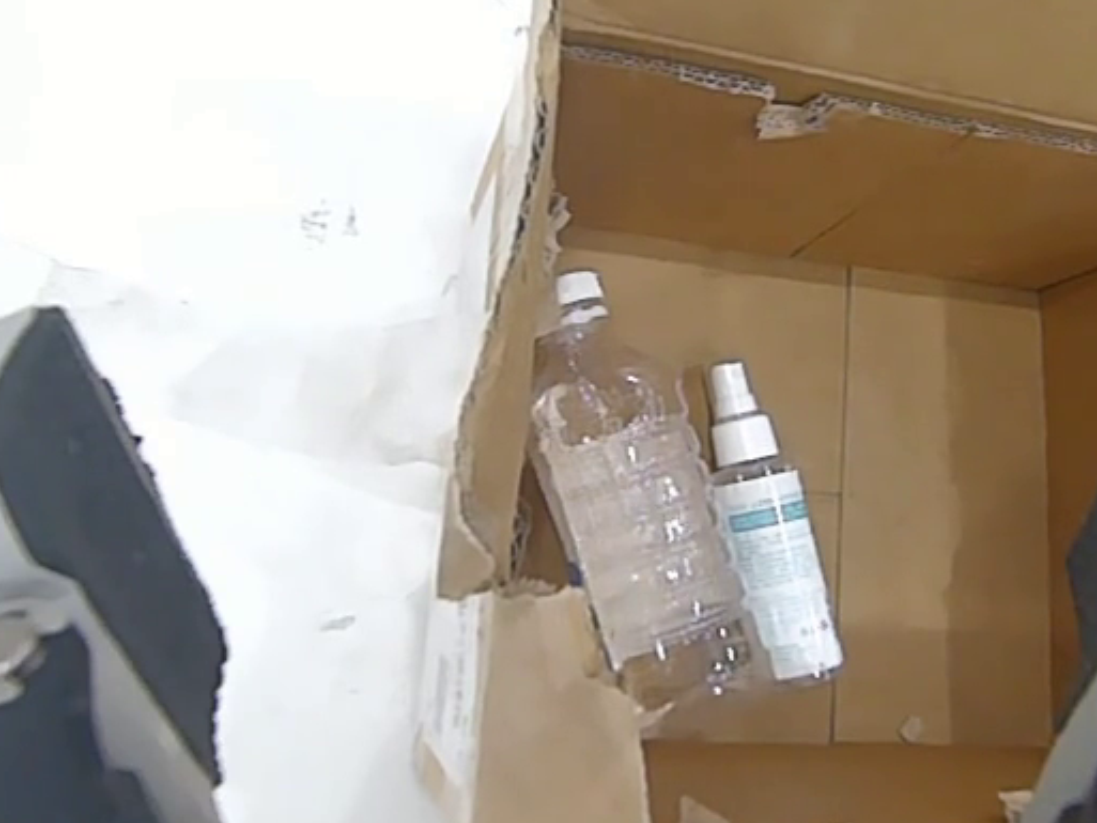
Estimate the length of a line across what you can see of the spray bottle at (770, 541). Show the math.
Actual span ≈ 13.9 cm
Edge pixels: (720, 361), (809, 680)
Span in the image = √((809 − 720)² + (680 − 361)²) = 331 px
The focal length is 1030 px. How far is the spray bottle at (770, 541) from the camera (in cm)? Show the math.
Distance = focal length × actual span ÷ span in the image = 1030 × 13.9 ÷ 331 = 43.3 cm
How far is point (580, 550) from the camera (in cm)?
39.5
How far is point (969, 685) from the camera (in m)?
0.48
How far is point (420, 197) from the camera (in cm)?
45.1
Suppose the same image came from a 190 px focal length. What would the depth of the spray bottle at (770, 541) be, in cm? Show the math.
Distance = focal length × actual span ÷ span in the image = 190 × 13.9 ÷ 331 = 8.0 cm
